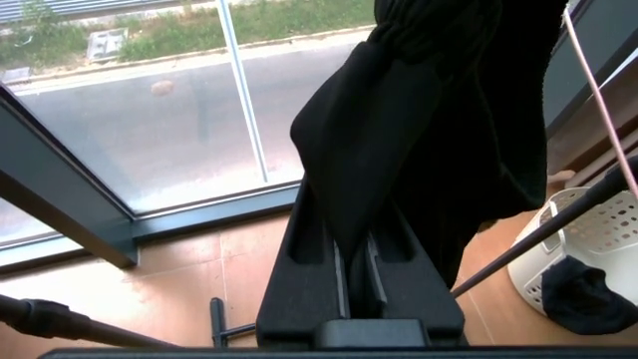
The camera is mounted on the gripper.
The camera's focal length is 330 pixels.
Question: Could you tell me how far apart the spot at pixel x=341, y=35 and the spot at pixel x=467, y=305 really are? Give it in centimetres.
Answer: 92.2 centimeters

Question: Could you check if the spot at pixel x=105, y=259 is closer to the camera than 70 centimeters? Return a boolean.
Answer: False

Question: Could you figure out which of the spot at pixel x=341, y=35 and the spot at pixel x=287, y=185 is farther away?
Answer: The spot at pixel x=287, y=185

Question: What is the depth value of the spot at pixel x=467, y=305? Give it in centimetres.
Answer: 106.5 centimeters

Question: How much distance separates the camera from the spot at pixel x=54, y=296? Give it in centimetres.
Answer: 113.6 centimeters

Question: Compute the depth of the spot at pixel x=244, y=339 in camera coordinates. Give it in centimetres.
Answer: 101.8 centimeters

